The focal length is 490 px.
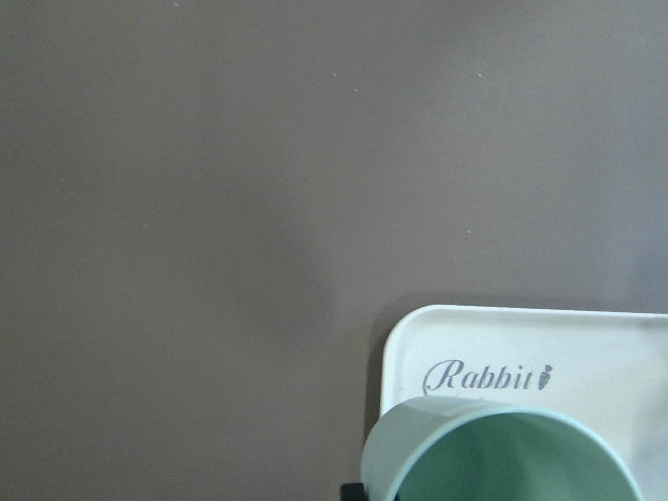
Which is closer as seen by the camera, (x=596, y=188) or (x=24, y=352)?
(x=24, y=352)

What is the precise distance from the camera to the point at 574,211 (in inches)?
13.10

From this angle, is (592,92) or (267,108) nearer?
(267,108)

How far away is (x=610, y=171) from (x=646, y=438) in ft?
0.603

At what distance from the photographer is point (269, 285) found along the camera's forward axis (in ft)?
0.993

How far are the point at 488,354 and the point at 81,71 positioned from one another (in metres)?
0.311

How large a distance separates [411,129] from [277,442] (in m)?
0.217

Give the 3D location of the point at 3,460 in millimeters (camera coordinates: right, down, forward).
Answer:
(-190, 119, 276)

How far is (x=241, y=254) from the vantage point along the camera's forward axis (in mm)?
302

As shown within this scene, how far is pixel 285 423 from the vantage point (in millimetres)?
298

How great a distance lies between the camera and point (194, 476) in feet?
0.948

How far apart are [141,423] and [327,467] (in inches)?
4.52

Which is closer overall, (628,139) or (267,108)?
(267,108)

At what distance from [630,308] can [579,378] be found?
62 mm

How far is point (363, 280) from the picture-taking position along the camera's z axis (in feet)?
1.018

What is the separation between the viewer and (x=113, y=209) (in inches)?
11.57

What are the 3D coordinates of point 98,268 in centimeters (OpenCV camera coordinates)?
(-14.1, 0.9, 29.0)

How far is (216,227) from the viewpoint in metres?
0.301

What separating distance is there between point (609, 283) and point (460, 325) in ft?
0.362

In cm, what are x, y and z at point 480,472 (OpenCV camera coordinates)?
(6.5, 9.8, 21.7)

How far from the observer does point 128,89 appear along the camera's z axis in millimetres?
300
